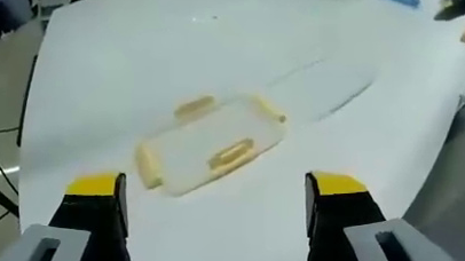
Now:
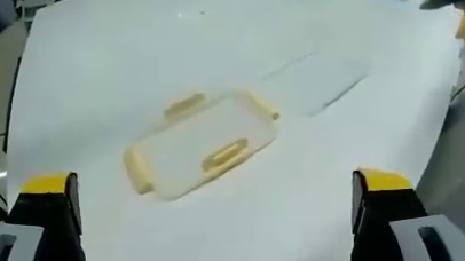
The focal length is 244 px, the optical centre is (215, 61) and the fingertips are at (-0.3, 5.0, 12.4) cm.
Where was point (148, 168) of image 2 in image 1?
[158, 165]
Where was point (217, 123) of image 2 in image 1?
[225, 124]
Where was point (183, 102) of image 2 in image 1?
[192, 103]
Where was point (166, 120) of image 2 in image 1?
[176, 120]
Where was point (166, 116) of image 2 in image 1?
[176, 116]
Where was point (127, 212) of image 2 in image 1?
[135, 206]
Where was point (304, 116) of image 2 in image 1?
[311, 120]
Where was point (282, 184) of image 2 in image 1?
[286, 185]
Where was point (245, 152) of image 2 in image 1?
[251, 153]
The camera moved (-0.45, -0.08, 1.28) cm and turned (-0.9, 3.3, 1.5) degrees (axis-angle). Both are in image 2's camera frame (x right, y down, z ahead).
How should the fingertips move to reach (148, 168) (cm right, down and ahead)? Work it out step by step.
Match in image 1: (158, 165)
Lens distortion: too large to triangulate
Depth ≈ 26.5 cm
Right of the camera ≈ -8.0 cm
Down from the camera ≈ 12.9 cm
From the fingertips = (right, down, depth) - fingertips = (-8.0, 12.9, 26.5) - (-0.3, 5.0, 12.4) = (-7.7, 7.9, 14.1) cm
Between the fingers? no
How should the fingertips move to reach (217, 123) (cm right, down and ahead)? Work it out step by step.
Match in image 1: (225, 124)
Lens distortion: small
Corrected for the turn = (225, 124) rotated by (0.9, -3.3, -1.5) degrees = (213, 120)
Shift in x = 213 - 217 = -4 px, too small to triangulate
Depth ≈ 32.3 cm
Right of the camera ≈ 0.3 cm
Down from the camera ≈ 8.4 cm
From the fingertips = (right, down, depth) - fingertips = (0.3, 8.4, 32.3) - (-0.3, 5.0, 12.4) = (0.6, 3.4, 19.9) cm
Between the fingers? no
